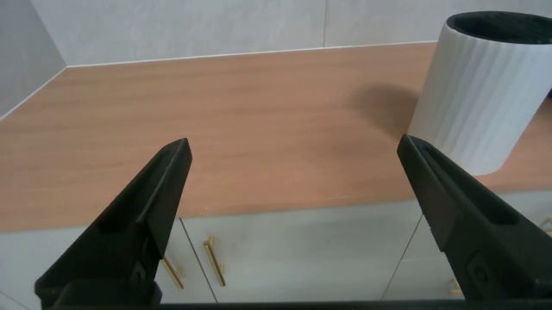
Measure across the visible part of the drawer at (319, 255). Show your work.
Actual size ≈ 38.4 cm
Edges: (202, 265), (404, 249)
Size in the image = sqrt((404 - 202)^2 + (265 - 249)^2) = 203 px
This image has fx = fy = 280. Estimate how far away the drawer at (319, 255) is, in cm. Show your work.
Distance from the camera = focal length * actual size / size in the image = 280 * 38.4 / 203 = 53.0 cm
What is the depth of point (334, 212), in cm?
41.4
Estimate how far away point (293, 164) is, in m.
0.456
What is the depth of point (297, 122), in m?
0.547
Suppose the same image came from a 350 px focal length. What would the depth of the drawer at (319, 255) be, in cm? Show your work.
Distance from the camera = focal length * actual size / size in the image = 350 * 38.4 / 203 = 66.2 cm
